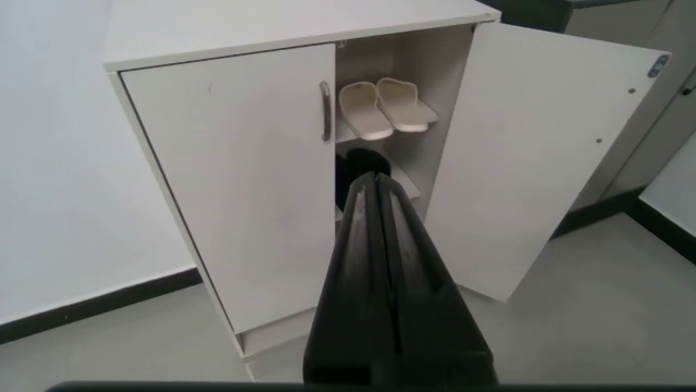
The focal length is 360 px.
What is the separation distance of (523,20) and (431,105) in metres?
0.23

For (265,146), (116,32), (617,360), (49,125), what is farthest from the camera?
(617,360)

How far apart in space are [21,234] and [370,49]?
0.90m

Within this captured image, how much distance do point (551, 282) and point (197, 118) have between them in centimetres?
125.7

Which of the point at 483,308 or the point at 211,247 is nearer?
the point at 211,247

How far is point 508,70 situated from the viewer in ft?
1.92

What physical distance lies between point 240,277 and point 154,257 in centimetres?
43.3

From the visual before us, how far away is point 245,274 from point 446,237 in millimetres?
488

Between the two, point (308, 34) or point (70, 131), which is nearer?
point (308, 34)

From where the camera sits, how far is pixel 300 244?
0.73m

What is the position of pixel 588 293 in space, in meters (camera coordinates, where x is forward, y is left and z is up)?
(1.227, -0.835, -0.321)

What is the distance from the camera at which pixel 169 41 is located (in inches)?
16.12

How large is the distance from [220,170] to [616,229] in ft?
5.09

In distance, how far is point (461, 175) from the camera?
29.82 inches

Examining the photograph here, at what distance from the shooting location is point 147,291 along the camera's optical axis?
106.5 cm

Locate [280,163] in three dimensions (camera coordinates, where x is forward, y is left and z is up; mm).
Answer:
(569, 107, 58)

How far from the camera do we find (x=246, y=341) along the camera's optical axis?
1.00 metres

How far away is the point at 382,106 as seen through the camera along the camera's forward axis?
73.7cm

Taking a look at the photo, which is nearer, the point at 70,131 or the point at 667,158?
the point at 70,131

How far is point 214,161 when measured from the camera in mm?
513

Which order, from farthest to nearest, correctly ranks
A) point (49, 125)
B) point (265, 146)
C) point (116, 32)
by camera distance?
point (49, 125) → point (265, 146) → point (116, 32)

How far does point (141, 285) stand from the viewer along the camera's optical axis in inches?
40.99

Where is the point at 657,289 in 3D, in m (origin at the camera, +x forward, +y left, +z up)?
(1.262, -1.101, -0.314)
